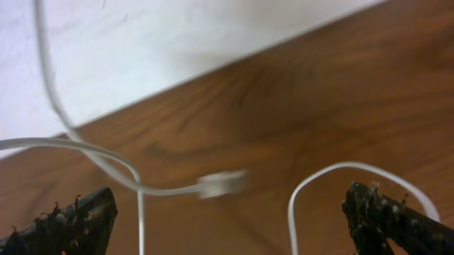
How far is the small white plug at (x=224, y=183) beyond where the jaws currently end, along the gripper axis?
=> Looks like 12.5 centimetres.
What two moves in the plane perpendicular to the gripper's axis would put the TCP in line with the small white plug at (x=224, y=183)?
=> You'd move 0.1 centimetres left and 8.4 centimetres down.
